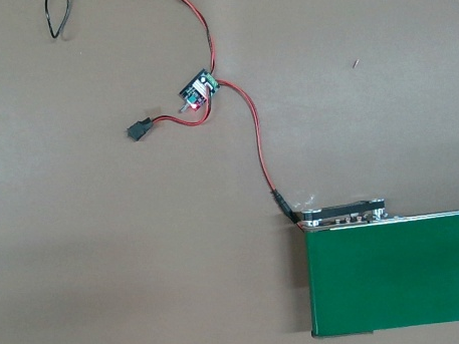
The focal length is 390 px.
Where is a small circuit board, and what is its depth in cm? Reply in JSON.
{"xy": [204, 85], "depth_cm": 54.9}
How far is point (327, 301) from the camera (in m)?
0.53
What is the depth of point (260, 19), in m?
0.55
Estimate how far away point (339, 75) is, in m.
0.55
